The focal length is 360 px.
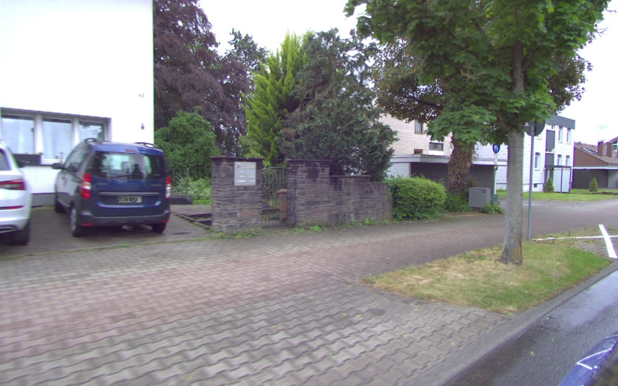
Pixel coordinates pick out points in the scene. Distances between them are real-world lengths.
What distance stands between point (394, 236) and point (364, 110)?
5.30 m

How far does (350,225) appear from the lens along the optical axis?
32.3ft

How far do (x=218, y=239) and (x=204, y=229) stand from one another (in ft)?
2.99

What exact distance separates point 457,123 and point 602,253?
16.7 ft

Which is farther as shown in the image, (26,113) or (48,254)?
(26,113)

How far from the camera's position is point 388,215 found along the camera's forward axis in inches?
458

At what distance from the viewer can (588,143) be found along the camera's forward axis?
2201 inches

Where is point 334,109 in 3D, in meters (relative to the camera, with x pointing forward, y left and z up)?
(12.32, -0.88, 2.77)

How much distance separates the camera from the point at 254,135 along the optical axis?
14.1 meters

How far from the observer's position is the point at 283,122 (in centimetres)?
1372

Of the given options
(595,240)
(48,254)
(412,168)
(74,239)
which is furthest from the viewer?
(412,168)

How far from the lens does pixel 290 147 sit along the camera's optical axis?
12.2 m

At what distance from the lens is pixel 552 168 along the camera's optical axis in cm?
3622

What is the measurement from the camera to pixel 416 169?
66.8 feet

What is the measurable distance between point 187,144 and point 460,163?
12.3 meters

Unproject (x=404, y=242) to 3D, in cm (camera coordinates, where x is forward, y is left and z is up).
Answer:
(782, -204, -101)

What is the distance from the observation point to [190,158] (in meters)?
15.5

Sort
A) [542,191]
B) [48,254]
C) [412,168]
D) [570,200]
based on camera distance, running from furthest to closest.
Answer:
[542,191], [570,200], [412,168], [48,254]

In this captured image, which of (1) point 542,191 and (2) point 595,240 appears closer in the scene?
(2) point 595,240

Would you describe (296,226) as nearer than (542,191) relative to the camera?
Yes

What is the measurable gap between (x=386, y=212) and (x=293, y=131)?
418 centimetres

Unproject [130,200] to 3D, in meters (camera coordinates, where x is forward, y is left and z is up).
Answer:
(6.63, 3.32, -0.13)

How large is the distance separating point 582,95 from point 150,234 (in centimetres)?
1797
